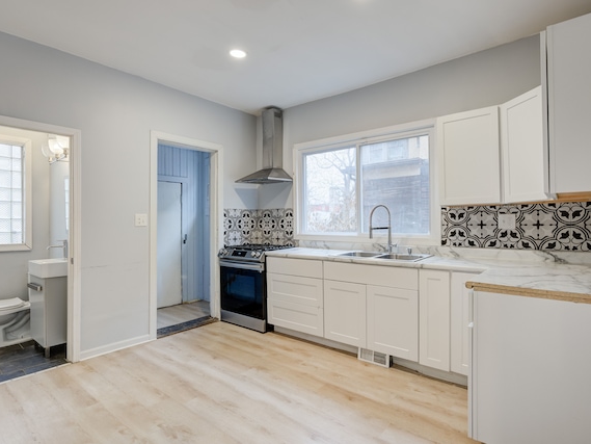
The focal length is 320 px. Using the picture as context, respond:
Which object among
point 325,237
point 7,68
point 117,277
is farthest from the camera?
point 325,237

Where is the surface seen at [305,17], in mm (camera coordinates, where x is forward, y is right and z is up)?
(2205, 72, 1413)

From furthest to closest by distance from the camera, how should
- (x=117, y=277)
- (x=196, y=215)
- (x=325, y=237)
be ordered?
1. (x=196, y=215)
2. (x=325, y=237)
3. (x=117, y=277)

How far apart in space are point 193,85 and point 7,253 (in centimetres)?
265

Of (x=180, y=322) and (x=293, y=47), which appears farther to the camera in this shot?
(x=180, y=322)

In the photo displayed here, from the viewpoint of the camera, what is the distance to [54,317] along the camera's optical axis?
282 centimetres

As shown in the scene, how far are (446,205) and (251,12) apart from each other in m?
2.04

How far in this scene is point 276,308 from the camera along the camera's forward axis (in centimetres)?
335

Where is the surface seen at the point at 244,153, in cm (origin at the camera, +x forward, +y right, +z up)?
(420, -67, 90)

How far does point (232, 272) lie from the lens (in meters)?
3.70

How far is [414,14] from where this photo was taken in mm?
2166

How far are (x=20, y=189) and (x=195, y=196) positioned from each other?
200cm

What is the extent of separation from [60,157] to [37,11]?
1.54 m

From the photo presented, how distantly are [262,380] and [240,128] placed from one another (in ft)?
9.84

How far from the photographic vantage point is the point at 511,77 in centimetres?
252

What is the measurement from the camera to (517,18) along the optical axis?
7.23ft

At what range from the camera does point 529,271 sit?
1907 mm

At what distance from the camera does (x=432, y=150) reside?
2.93 m

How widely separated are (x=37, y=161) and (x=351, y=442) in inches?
164

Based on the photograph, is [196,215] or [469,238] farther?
[196,215]

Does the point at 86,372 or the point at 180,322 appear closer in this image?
the point at 86,372

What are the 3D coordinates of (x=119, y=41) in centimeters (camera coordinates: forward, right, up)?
(249, -136, 140)

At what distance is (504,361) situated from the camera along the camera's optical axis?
5.06ft
